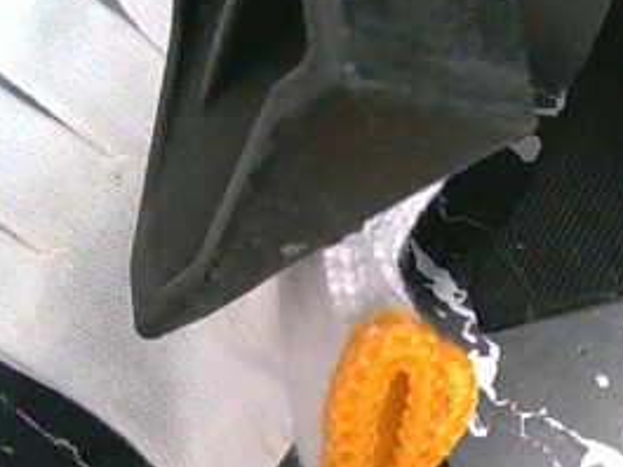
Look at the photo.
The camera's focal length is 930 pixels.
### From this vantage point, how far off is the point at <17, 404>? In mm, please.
220 millimeters

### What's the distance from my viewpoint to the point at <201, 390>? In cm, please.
21.3 centimeters

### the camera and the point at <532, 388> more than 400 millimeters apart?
no

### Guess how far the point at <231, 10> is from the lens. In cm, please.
11.2 centimeters

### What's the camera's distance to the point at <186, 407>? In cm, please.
21.3 centimeters

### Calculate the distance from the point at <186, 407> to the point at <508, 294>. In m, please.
0.081 meters

